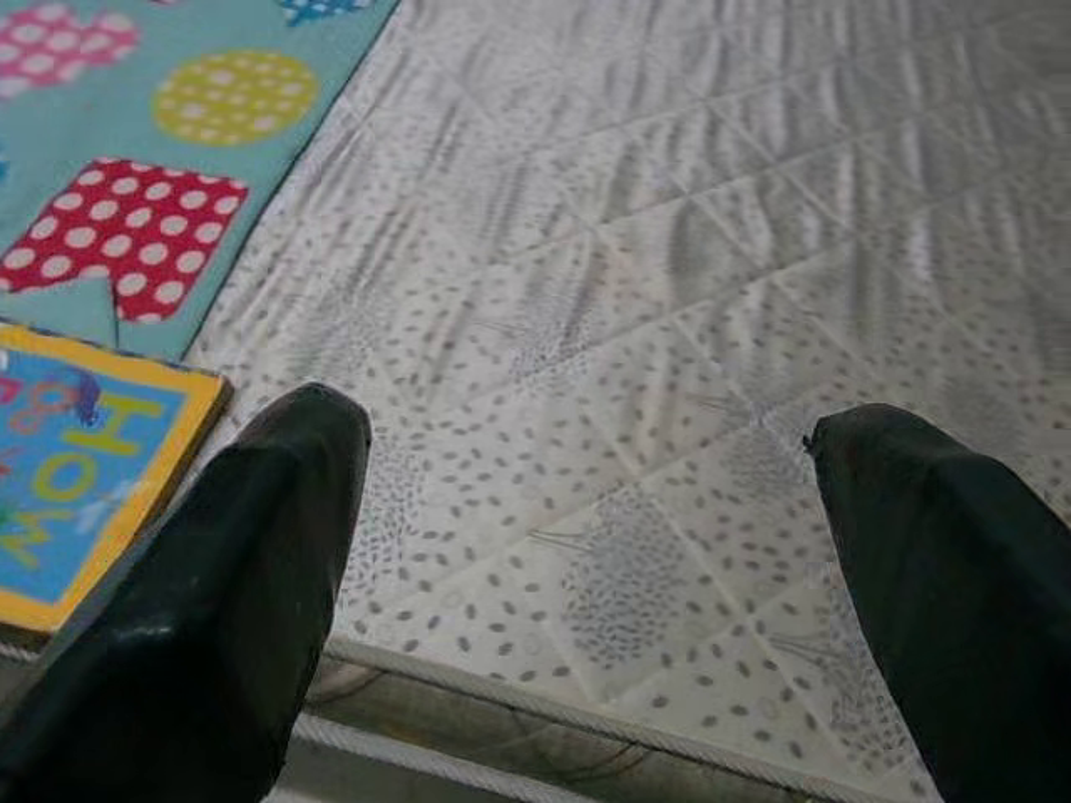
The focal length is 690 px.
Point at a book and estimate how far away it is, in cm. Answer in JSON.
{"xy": [76, 475], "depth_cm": 38.8}
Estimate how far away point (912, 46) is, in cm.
73.1
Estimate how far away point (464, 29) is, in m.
0.666
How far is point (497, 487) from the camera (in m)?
0.419
